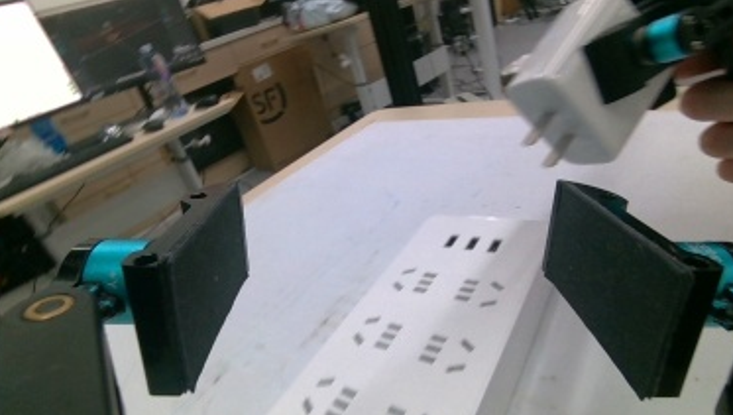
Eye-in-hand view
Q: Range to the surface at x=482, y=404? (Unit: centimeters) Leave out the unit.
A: 17.2
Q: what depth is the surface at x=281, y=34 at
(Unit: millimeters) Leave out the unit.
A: 2836
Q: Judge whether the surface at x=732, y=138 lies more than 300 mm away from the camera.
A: no
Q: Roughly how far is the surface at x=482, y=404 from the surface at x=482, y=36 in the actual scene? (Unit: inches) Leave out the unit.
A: 86.4
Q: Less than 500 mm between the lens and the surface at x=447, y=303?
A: yes
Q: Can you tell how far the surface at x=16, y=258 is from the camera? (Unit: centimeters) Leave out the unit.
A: 222.3
